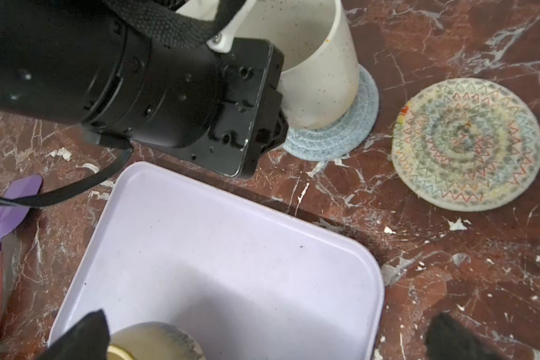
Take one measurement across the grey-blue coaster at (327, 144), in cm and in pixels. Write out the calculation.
Physical size ≈ 9.4 cm
Opposite edges: (300, 158), (376, 89)
Size in pixels = √((376 − 300)² + (158 − 89)²) = 103 px
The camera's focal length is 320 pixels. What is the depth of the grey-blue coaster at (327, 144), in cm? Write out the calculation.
Distance from the camera = focal length × physical size / size in pixels = 320 × 9.4 / 103 = 29.2 cm
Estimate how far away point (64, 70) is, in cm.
10.6
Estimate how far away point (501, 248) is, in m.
0.235
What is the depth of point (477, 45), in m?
0.289
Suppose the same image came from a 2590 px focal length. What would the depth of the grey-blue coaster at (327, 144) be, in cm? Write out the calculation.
Distance from the camera = focal length × physical size / size in pixels = 2590 × 9.4 / 103 = 236.4 cm
